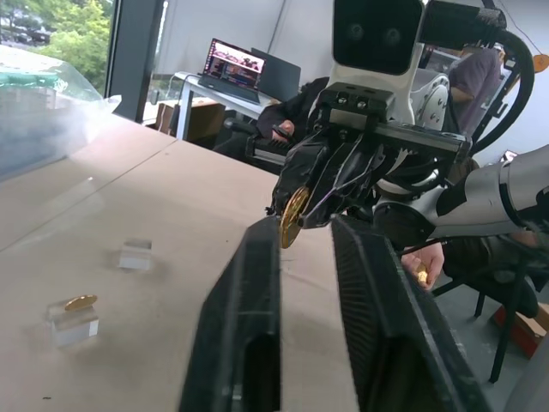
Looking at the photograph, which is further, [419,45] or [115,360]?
[115,360]

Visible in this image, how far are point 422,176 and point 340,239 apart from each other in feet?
0.816

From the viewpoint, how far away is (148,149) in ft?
2.015

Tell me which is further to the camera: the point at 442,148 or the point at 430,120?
the point at 430,120

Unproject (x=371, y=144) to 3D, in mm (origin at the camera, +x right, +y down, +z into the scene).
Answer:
(50, -33, 178)

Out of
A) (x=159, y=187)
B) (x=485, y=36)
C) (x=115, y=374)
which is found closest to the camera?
(x=485, y=36)

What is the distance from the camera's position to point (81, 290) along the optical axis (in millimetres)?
288

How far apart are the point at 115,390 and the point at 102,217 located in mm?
219

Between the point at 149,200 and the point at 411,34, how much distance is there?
0.392 metres

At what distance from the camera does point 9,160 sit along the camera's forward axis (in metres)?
0.396

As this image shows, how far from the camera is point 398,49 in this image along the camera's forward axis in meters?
0.156

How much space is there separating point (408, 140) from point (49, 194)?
1.327ft

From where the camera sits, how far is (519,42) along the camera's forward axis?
0.162m

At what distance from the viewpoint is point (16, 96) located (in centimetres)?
37.1

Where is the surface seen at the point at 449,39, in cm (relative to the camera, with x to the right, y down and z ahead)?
(8.2, -8.0, 16.0)

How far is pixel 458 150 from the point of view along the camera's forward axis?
16.6 cm

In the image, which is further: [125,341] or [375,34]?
[125,341]

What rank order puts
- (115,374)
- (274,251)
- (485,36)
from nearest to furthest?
(274,251)
(485,36)
(115,374)

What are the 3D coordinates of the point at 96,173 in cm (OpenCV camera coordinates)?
(-25.4, -4.7, 47.4)

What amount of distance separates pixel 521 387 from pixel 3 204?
49.0 cm

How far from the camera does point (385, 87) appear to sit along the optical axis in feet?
0.579

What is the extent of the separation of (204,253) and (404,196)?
0.226 m

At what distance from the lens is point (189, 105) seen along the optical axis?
151.9cm
